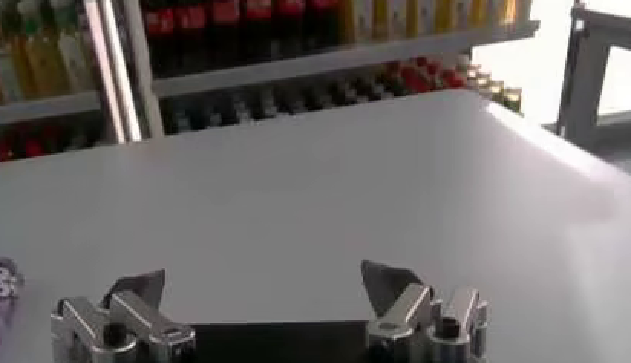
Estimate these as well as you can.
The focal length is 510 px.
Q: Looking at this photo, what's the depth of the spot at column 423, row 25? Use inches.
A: 45.1 in
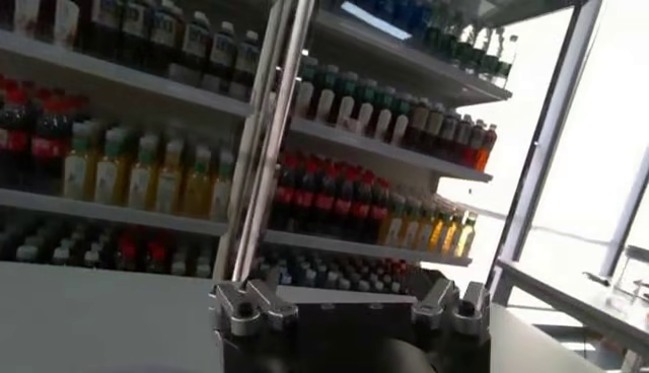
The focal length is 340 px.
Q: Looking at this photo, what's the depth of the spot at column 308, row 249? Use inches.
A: 52.5 in
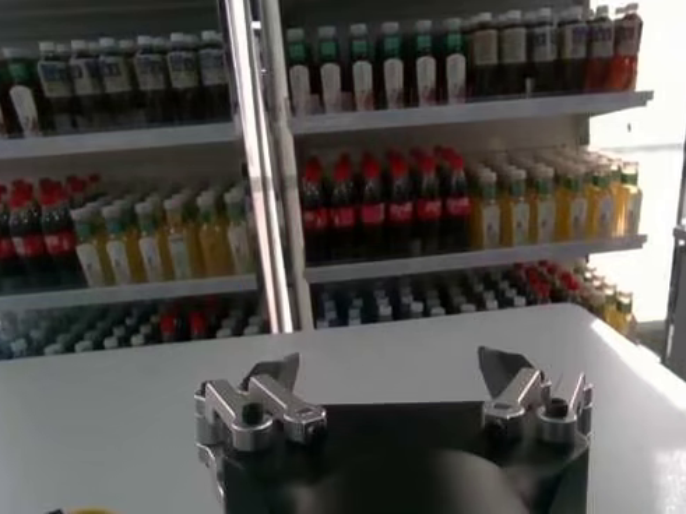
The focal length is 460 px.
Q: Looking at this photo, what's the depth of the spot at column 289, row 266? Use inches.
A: 44.4 in
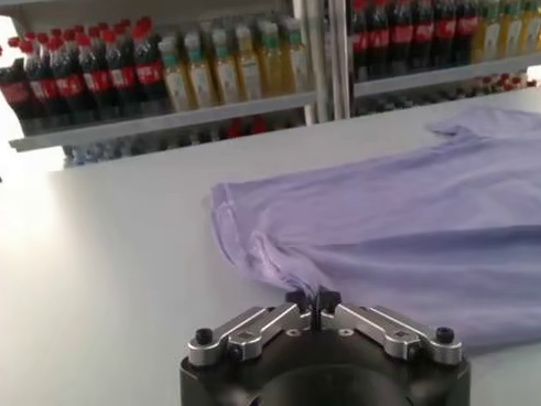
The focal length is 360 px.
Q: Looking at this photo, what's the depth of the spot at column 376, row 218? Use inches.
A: 14.6 in
